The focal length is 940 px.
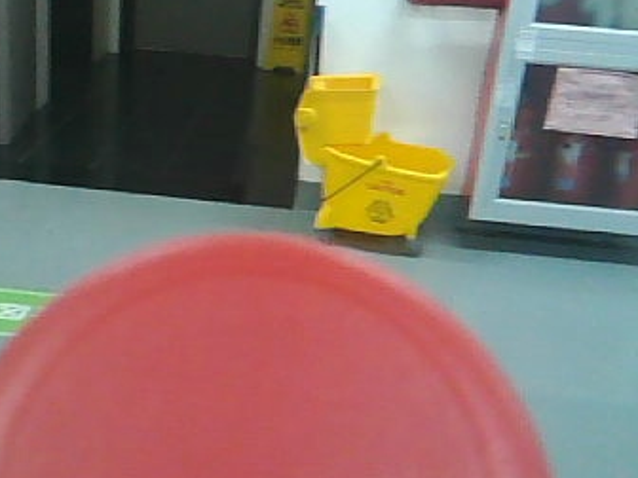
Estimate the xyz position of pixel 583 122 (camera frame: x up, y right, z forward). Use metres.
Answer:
(0.377, 0.849, 3.129)

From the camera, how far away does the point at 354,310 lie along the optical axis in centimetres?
8.1

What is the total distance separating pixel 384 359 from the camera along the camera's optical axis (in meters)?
0.079

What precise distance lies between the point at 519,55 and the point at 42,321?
3.092 m

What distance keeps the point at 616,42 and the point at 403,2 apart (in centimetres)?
68.2

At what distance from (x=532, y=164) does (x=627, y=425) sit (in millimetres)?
1114

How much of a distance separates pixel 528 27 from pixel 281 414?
3.083 meters

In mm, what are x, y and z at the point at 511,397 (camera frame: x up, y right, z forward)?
(-14, 16, 81)

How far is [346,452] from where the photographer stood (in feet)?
0.242

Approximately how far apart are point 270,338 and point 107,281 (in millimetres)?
15

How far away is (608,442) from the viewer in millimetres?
2237

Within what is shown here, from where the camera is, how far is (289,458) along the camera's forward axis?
0.073 meters

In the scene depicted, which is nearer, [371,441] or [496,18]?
[371,441]

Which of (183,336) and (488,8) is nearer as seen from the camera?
(183,336)

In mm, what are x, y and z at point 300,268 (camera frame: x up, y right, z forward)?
(-3, -2, 82)

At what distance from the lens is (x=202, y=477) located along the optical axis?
0.071m

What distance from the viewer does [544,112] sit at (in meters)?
3.115

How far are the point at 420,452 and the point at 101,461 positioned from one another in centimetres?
2.5

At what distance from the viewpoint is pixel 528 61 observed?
3049 millimetres

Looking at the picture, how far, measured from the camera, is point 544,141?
10.354ft
